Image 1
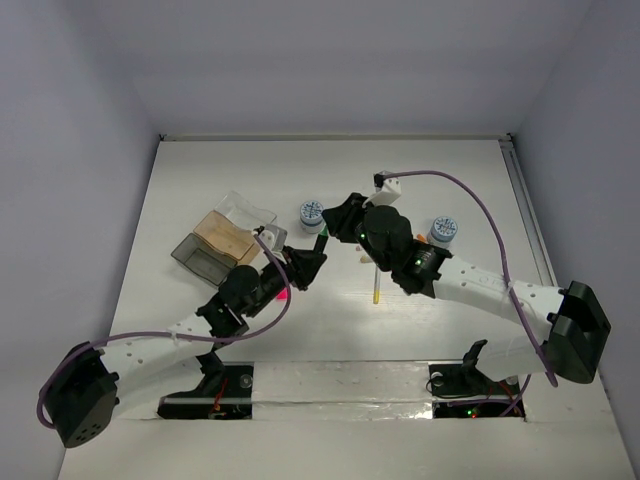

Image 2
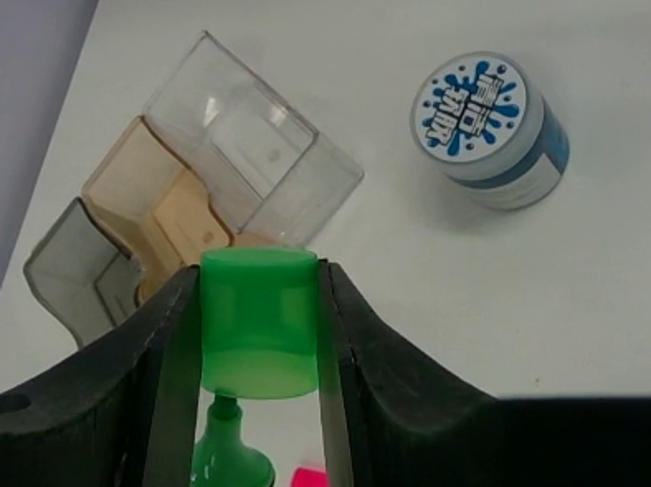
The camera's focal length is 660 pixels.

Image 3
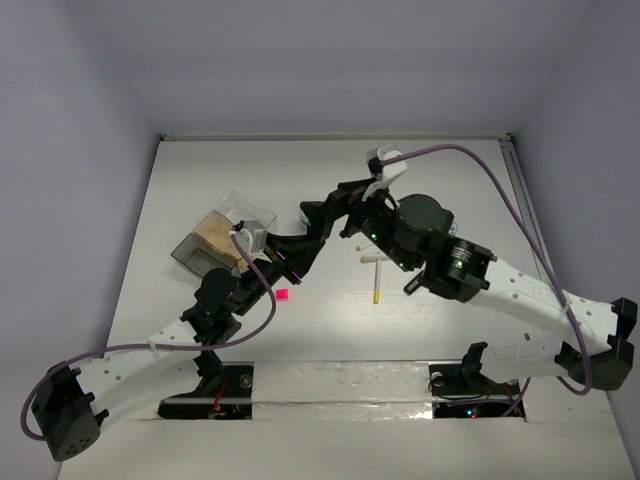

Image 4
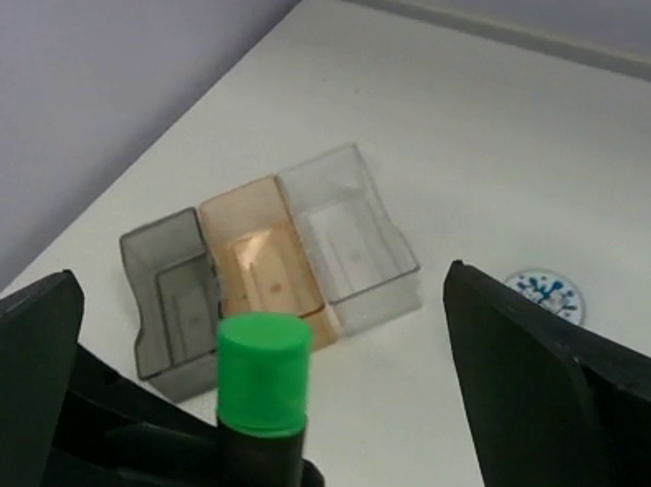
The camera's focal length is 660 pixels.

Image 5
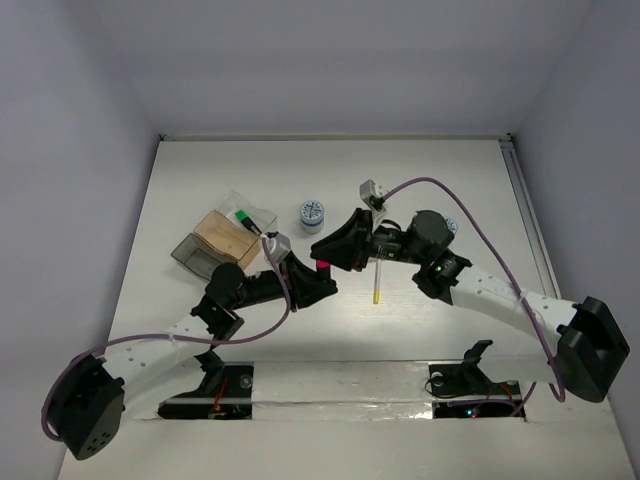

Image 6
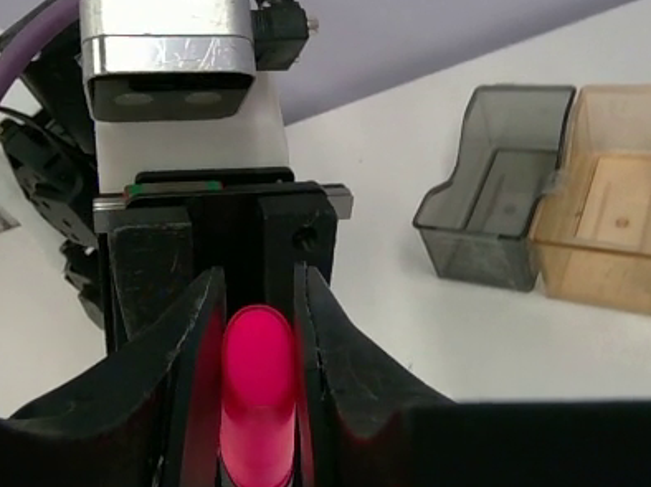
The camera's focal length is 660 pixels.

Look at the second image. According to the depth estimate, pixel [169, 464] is ninety-five millimetres from the camera.
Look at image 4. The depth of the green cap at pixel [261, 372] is one hundred eighty-four millimetres.
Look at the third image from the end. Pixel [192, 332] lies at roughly six hundred nine millimetres from the camera.
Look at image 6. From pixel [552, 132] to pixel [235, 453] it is four hundred seventy-five millimetres.
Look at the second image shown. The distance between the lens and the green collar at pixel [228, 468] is one hundred fifty-five millimetres.
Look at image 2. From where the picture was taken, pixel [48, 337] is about five hundred seventy-two millimetres away.
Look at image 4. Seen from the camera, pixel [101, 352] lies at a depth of six hundred twenty-one millimetres.
